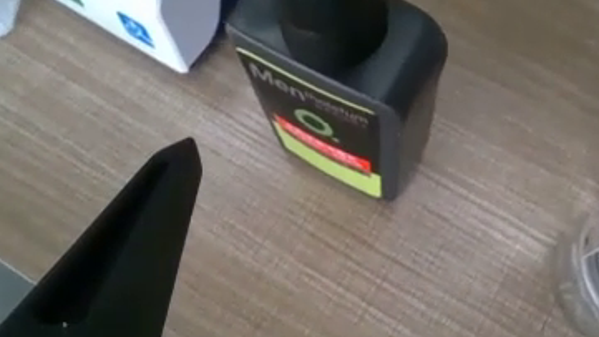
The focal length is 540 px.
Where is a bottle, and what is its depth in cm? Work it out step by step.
Location: (340, 48)
Endpoints: (234, 42), (445, 39)
Size in pixels = √((445 − 234)² + (42 − 39)²) = 211 px
Real size ≈ 6.5 cm
Distance from the camera = focal length × real size / size in pixels = 540 × 6.5 / 211 = 16.6 cm
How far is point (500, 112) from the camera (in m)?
0.27
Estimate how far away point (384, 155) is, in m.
0.19
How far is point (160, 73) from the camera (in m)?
0.27
